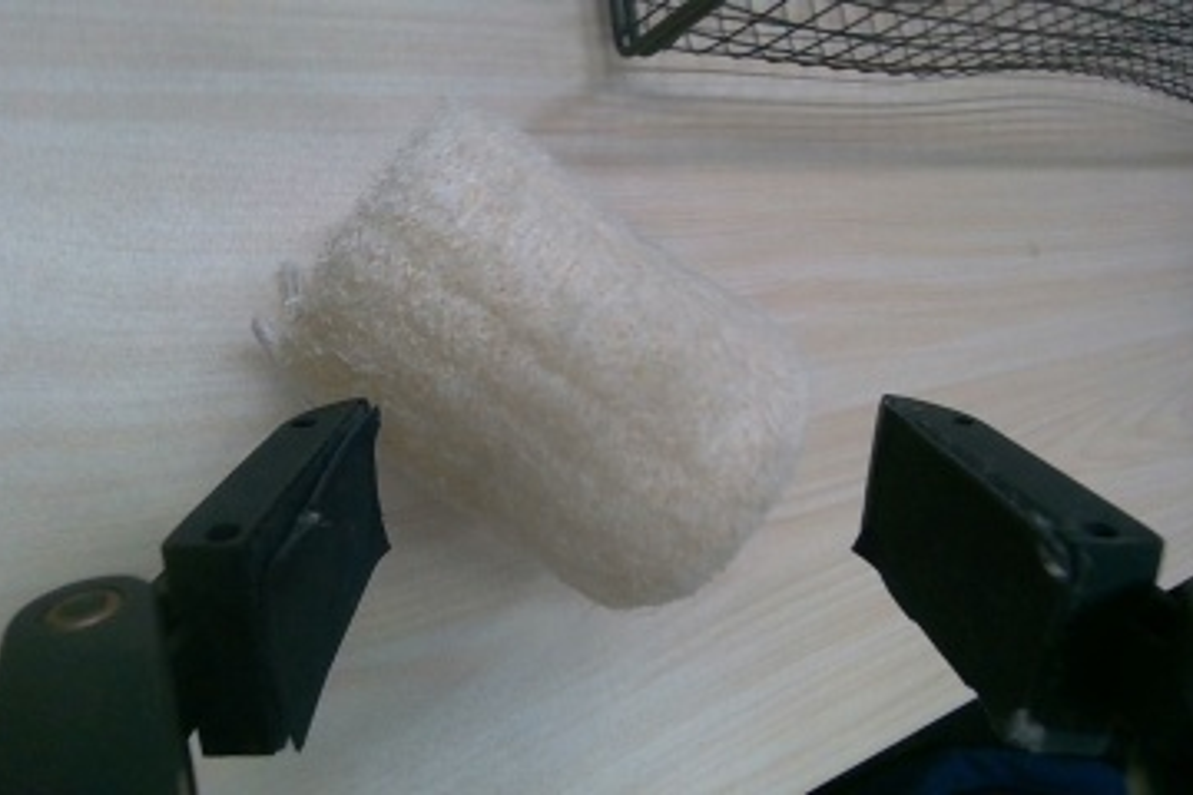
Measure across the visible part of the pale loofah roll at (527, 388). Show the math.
True span ≈ 5.4 cm
Endpoints: (448, 495), (641, 239)
Span in pixels = √((641 - 448)² + (495 - 239)²) = 321 px
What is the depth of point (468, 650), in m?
0.165
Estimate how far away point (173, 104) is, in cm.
13.9
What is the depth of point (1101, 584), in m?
0.066
